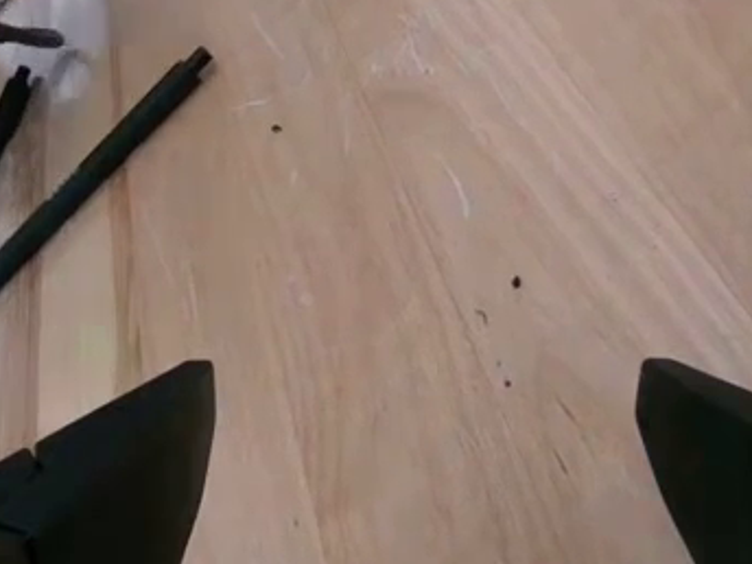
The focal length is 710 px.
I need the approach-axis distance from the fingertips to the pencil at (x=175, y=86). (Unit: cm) 16.3
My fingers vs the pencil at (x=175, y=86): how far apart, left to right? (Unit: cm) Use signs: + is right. -7.6
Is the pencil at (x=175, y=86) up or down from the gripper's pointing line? up
